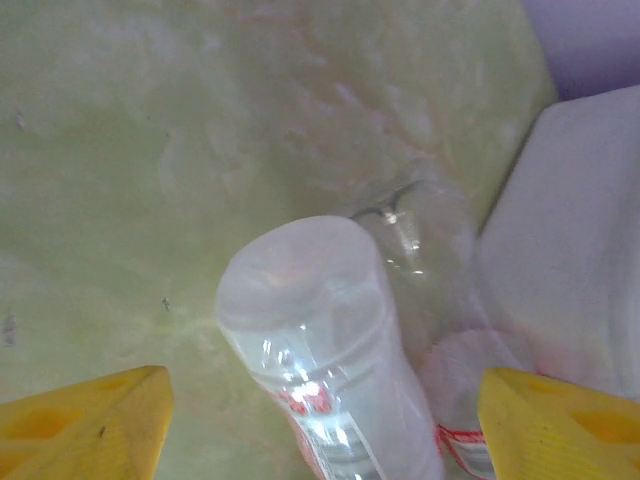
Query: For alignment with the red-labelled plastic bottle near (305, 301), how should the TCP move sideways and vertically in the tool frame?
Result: Left 0.5 centimeters; up 0.5 centimeters.
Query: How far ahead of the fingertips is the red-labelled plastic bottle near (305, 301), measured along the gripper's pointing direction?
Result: 1.7 centimeters.
